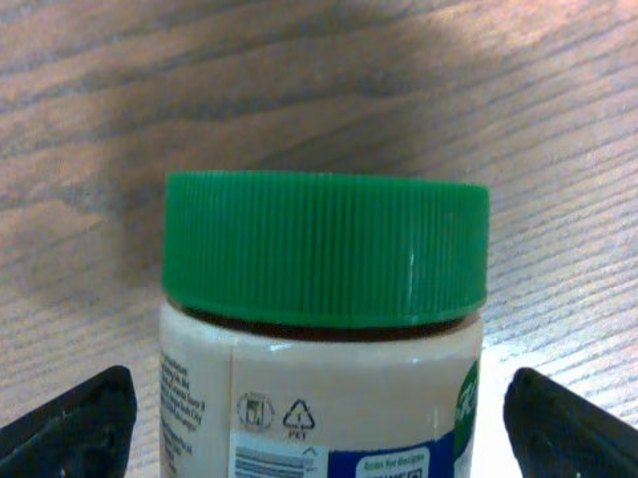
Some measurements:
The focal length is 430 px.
What's the sideways correction so the jaws line up with the jar? Answer in cm. Answer: 0.2 centimetres to the right
For the tool to point directly at the jar, does it move up or down in the camera picture? Answer: up
